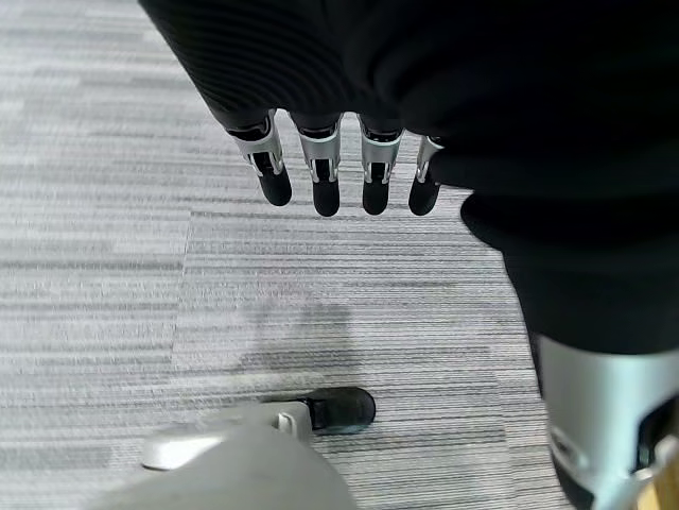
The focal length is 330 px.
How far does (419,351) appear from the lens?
57.3 cm

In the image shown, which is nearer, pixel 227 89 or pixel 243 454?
pixel 227 89

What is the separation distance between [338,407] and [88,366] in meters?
0.39

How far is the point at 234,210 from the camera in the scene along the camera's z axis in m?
0.61

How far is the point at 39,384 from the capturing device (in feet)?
1.63

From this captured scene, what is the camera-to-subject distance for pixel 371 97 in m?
0.09

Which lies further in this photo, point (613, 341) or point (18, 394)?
point (18, 394)

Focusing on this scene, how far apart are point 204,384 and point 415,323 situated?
360 mm

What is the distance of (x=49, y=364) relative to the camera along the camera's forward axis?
19.97 inches

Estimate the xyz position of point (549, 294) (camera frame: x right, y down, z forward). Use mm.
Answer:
(40, 4, 66)

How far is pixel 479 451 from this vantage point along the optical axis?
53.2cm

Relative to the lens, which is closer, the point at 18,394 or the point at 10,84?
the point at 18,394

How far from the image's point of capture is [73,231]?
0.57 metres

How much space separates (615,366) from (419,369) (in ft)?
1.72

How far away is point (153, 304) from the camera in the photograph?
54.7cm

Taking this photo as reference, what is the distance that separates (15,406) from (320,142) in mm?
640

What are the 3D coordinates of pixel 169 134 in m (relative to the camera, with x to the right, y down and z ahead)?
(-0.349, -0.275, 0.655)

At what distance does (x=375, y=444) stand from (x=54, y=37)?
1.05 m

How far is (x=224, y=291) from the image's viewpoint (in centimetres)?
56.5

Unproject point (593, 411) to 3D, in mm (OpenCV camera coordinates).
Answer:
(51, 28, 68)

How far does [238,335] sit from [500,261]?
504mm

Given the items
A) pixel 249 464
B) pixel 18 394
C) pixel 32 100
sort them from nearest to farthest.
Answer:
pixel 249 464 → pixel 18 394 → pixel 32 100

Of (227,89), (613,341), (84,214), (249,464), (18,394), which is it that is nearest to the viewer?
(613,341)
